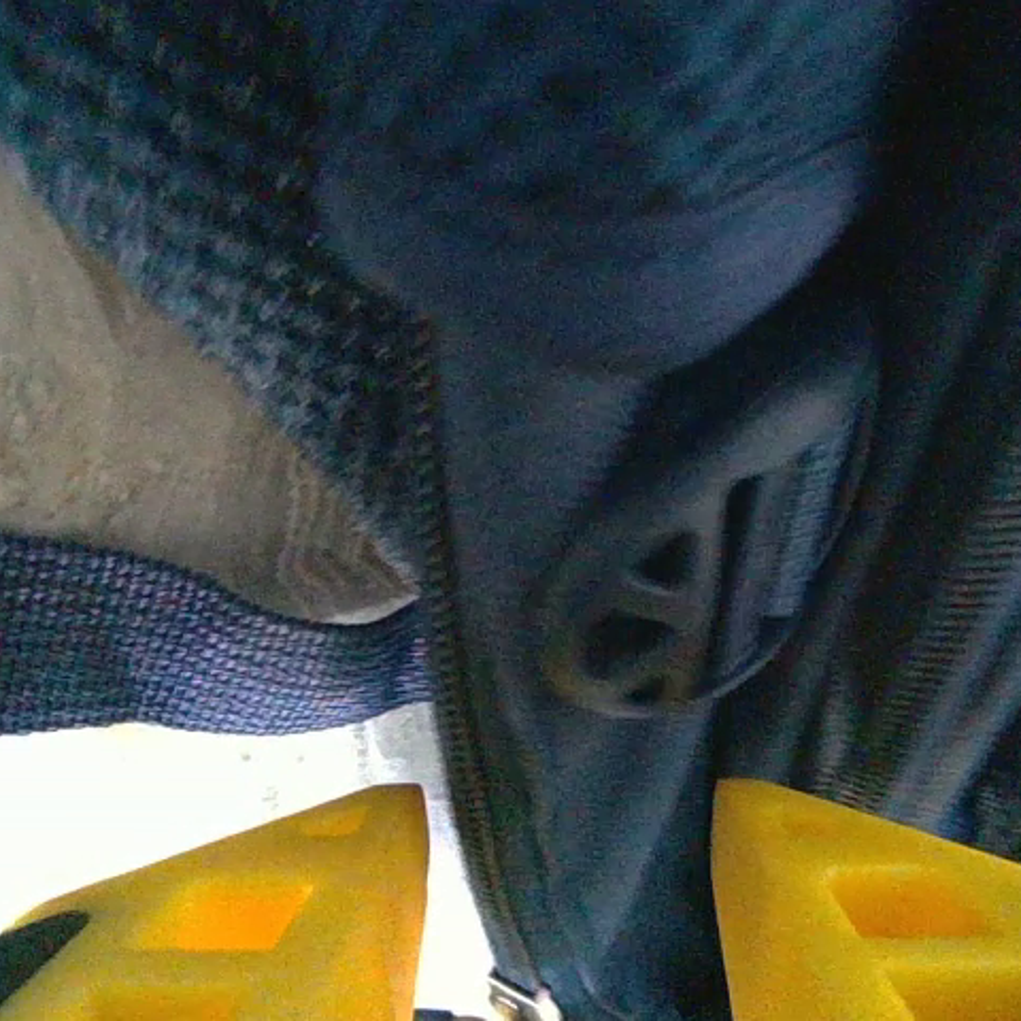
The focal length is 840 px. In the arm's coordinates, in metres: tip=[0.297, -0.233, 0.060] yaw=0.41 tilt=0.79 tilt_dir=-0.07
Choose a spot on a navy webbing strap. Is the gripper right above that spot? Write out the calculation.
Navy webbing strap: at (77, 639)
Spot straight below the gripper: (362, 608)
Offset right in the image ≈ -0.031 m
Offset up in the image ≈ 0.018 m, ignoring height (the point only appears below the landing spot because of the viewpoint)
Image right, in the arm's axes = (cos(yaw), sin(yaw)) = (cos(0.41), sin(0.41)) = (0.917, 0.399)
Image up, in the arm's axes = (-sin(yaw), cos(yaw)) = (-0.399, 0.917)
Move = offset right · image right + offset up · image up = -0.031 · (0.917, 0.399) + 0.018 · (-0.399, 0.917) = (-0.036, 0.004) m
Target = tip + move = (0.297, -0.233) + (-0.036, 0.004) = (0.261, -0.229) m
Length of the move = √((-0.036)² + 0.004²) = 0.036 m
Lined up (within 0.02 m)? 0.036 ≥ 0.02, so no
